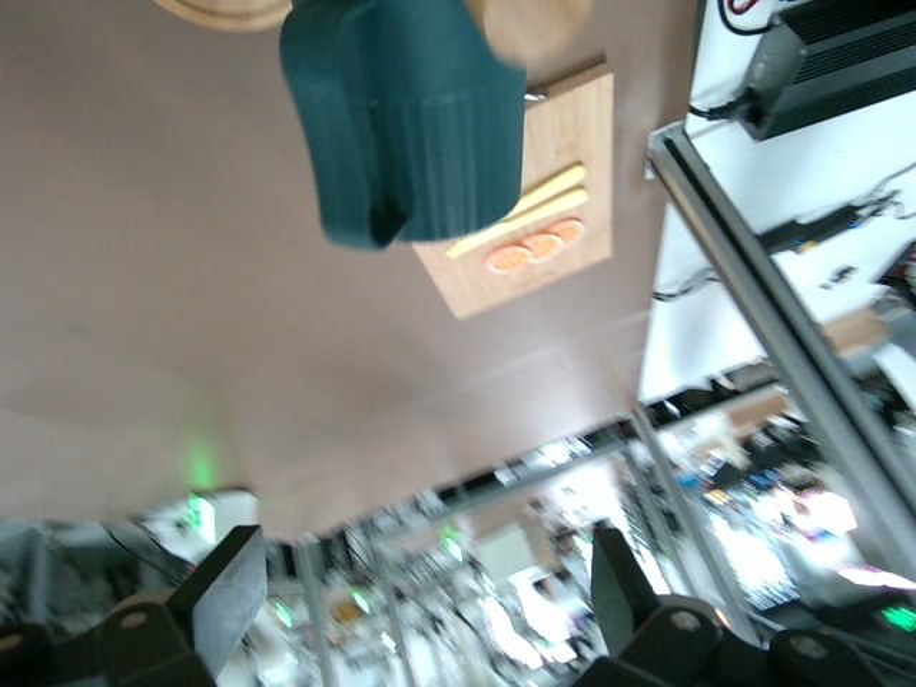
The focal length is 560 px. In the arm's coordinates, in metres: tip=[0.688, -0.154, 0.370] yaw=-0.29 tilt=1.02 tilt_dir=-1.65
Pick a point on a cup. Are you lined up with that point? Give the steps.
Cup: pixel (405, 120)
Going straight down, the gripper lands: above the image
Gap right in the image ≈ 0.035 m
Gap up in the image ≈ 0.054 m, after correcting for the viewing angle (in raw pixels, the point is below the landing spot)
Image right, in the arm's axes = (cos(yaw), sin(yaw)) = (cos(-0.29), sin(-0.29)) = (0.958, -0.286)
Image up, in the arm's axes = (-sin(yaw), cos(yaw)) = (0.286, 0.958)
Move = gap right × image right + gap up × image up = 0.035 × (0.958, -0.286) + 0.054 × (0.286, 0.958) = (0.049, 0.042) m
New position = tip + move = (0.688, -0.154) + (0.049, 0.042) = (0.737, -0.112) m
Distance to move = √(0.049² + 0.042²) = 0.065 m
Lined up (within 0.02 m)? 0.065 ≥ 0.02, so no
